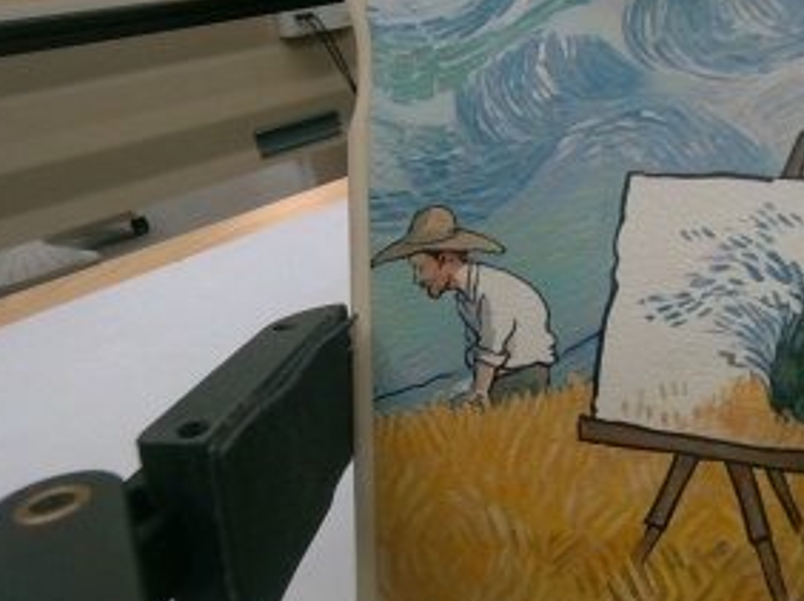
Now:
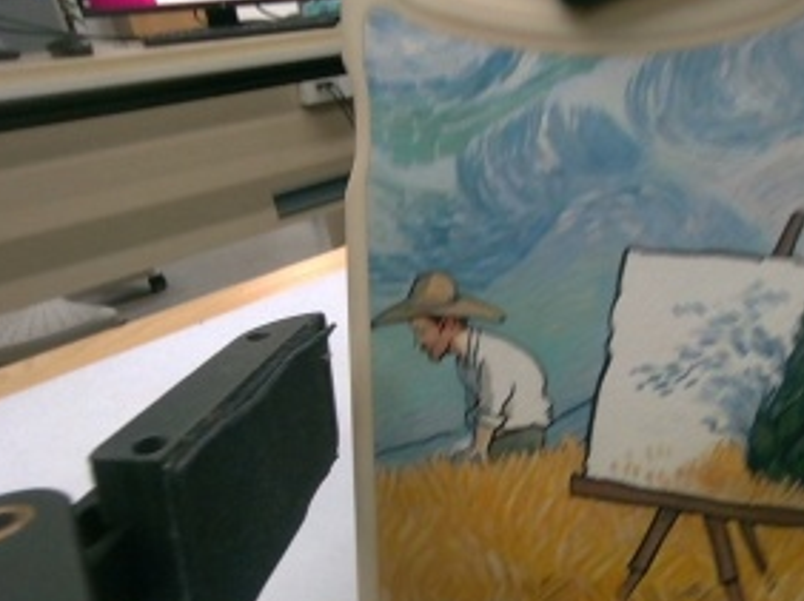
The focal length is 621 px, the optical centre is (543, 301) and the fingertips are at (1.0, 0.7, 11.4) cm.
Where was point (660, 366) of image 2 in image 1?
[669, 295]
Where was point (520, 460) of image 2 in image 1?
[523, 401]
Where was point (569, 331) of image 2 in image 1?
[572, 261]
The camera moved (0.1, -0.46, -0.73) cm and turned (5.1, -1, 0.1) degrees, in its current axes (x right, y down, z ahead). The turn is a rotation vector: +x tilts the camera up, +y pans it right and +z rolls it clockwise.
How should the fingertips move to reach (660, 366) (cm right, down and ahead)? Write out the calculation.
Same point in image 1: (669, 295)
Lens distortion: small
Without the rotation = (669, 295) rotated by (-5.1, 1, -0.1) degrees = (681, 350)
Parallax in x = 681 - 660 = 21 px
Pixels from centre = 681 - 543 = 138 px
Depth = (focal length * move right - pixels from centre * move ahead) / parallax = (621 * 0.1 - 138 * (-0.73)) / 21 = (62.1 - (-100.74)) / 21 = 162.84 / 21 = 7.8 cm
Right of the camera = (x - centre x) * depth / focal length = (660 - 543) * 7.8 / 621 = 1.5 cm
Down from the camera = (y - centre y) * depth / focal length = (366 - 301) * 7.8 / 621 = 0.8 cm
From the fingertips = (right, down, depth) - fingertips = (1.5, 0.8, 7.8) - (1.0, 0.7, 11.4) = (0.5, 0.1, -3.6) cm
Between the fingers? maybe
